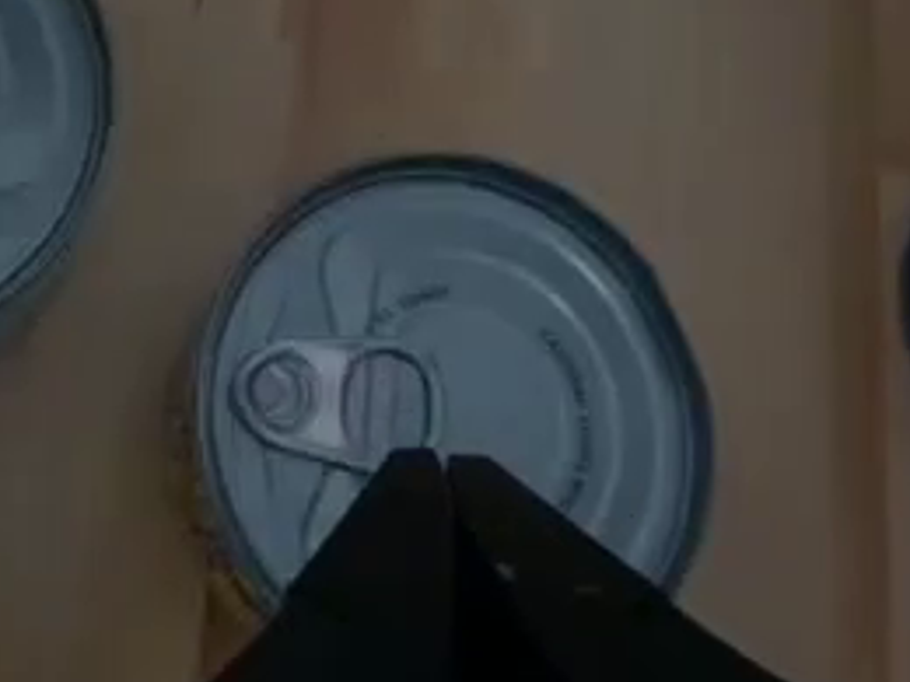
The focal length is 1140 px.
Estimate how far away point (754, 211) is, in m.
0.243
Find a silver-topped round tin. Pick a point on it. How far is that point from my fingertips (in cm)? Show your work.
Where the fingertips would meet: at (462, 516), depth ≈ 11.0 cm
Silver-topped round tin: at (442, 389), depth ≈ 17.3 cm
Forward = object depth − fingertip depth = 17.3 − 11.0 = 6.3 cm
Right of the fingertips ≈ 0.3 cm
Down from the fingertips ≈ -0.8 cm
Total distance = √(forward² + right² + down²) = √(6.3² + 0.3² + (-0.8)²) = 6.4 cm
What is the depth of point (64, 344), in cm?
18.7
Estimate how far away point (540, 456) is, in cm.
17.5
